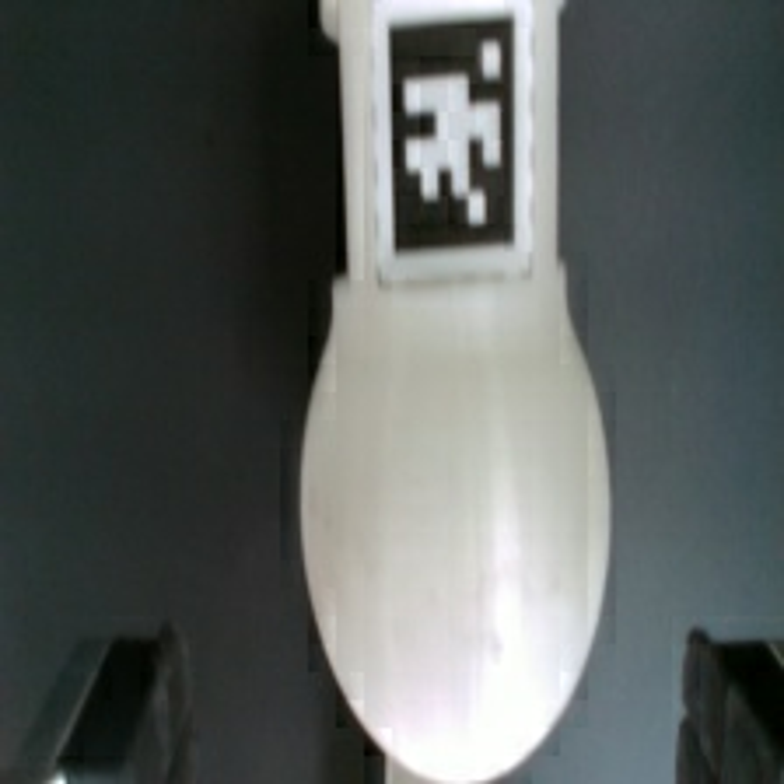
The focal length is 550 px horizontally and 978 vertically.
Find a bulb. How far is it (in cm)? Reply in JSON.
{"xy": [456, 495], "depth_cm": 8.7}
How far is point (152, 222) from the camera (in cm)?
13.0
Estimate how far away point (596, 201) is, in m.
0.135
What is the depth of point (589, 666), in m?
0.157
